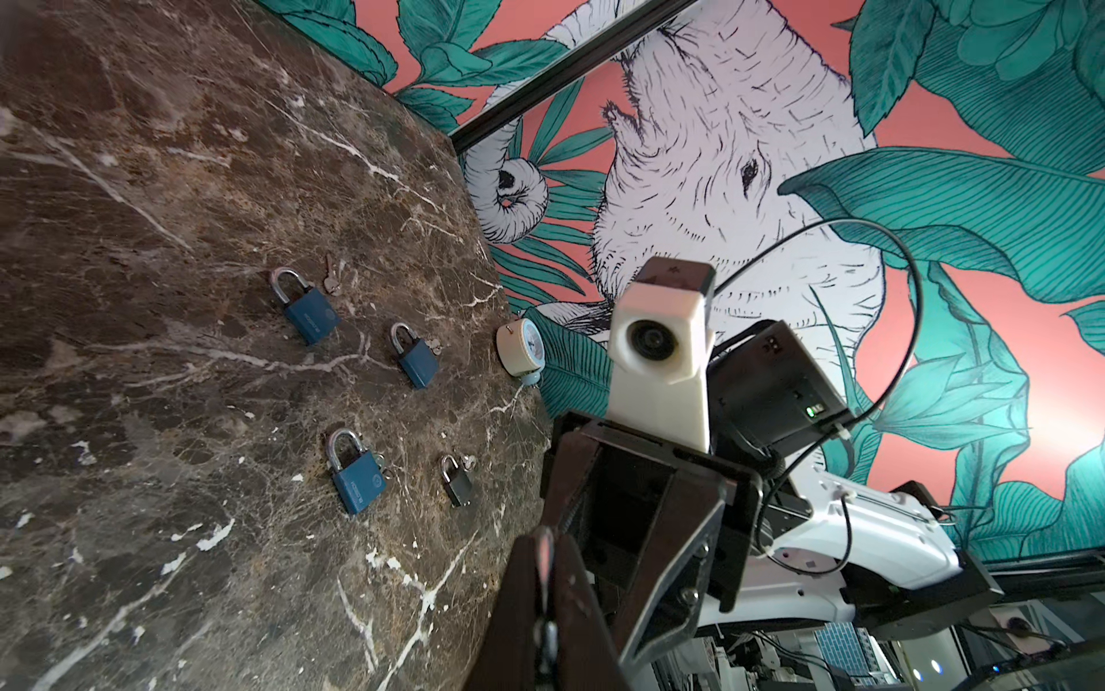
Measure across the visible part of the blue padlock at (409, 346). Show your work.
Real size ~ 7.3 cm
Opposite edges: (394, 324), (431, 379)
Size in the image = sqrt((431 - 394)**2 + (379 - 324)**2) = 66 px
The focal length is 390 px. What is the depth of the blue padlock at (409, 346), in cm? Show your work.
Depth = focal length * real size / size in the image = 390 * 7.3 / 66 = 43.1 cm
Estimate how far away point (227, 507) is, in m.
0.24
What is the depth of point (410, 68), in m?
0.63
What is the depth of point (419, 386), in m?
0.43
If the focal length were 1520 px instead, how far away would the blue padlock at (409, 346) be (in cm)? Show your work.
Depth = focal length * real size / size in the image = 1520 * 7.3 / 66 = 168.1 cm
